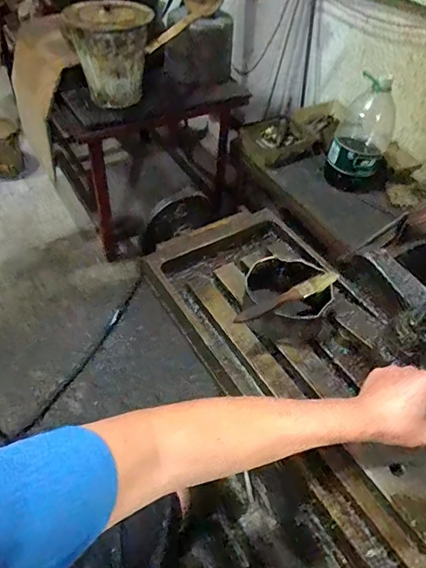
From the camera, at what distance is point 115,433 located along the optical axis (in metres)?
0.309

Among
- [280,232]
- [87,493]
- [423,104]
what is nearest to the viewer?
[87,493]

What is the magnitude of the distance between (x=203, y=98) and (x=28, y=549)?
1.517 m

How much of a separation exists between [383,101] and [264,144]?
0.483m

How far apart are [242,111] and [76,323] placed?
1289mm

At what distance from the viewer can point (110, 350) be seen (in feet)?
5.030

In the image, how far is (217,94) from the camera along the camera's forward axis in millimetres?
1526

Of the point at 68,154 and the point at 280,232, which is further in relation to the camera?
the point at 68,154

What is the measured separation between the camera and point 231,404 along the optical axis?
36.7 centimetres

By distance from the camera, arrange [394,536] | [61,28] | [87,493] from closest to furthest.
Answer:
[87,493] → [394,536] → [61,28]

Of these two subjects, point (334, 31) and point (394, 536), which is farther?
point (334, 31)

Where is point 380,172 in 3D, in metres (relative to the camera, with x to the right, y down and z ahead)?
(0.563, -0.376, 1.422)

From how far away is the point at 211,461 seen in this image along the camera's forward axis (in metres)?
0.345

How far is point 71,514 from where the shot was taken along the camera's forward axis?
25.1 cm

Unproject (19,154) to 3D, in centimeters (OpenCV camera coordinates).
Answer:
(-95.0, -63.5, 202.3)

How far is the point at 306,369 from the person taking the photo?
52.8 cm

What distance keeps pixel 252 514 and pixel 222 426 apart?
0.978 feet

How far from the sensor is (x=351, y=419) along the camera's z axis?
15.74 inches

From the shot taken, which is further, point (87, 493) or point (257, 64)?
point (257, 64)

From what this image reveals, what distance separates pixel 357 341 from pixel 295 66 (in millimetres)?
1783

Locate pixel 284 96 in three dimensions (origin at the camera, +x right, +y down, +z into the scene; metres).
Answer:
(0.350, -0.923, 2.057)

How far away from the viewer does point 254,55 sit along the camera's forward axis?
192.0 cm

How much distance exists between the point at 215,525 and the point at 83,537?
360mm
